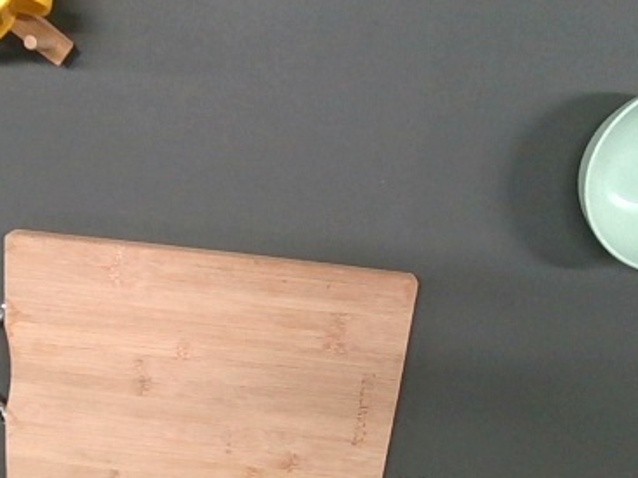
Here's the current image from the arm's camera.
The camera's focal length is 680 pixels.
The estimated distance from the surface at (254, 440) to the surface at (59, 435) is 169mm.
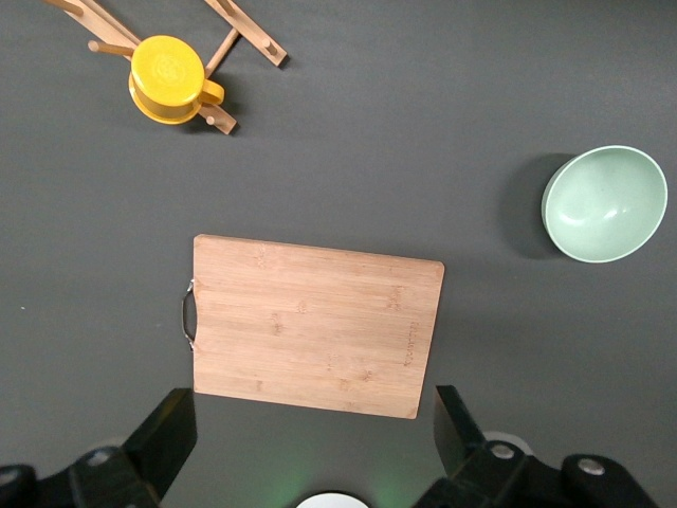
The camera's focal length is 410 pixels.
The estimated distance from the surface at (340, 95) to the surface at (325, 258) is 201mm.
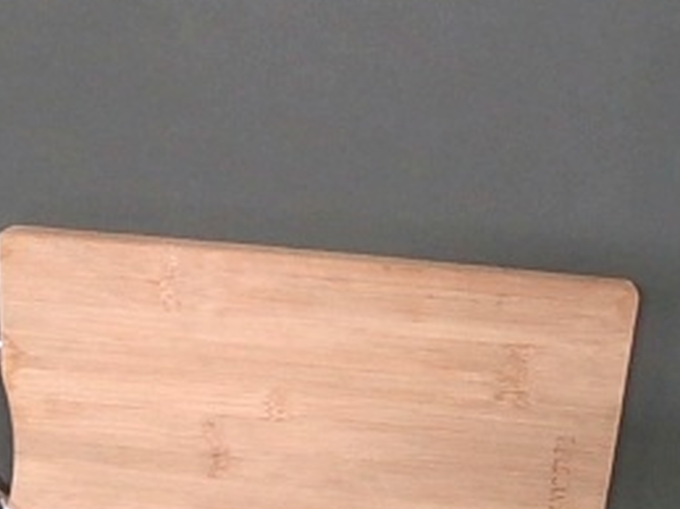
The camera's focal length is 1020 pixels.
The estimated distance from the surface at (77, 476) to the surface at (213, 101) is 221mm.
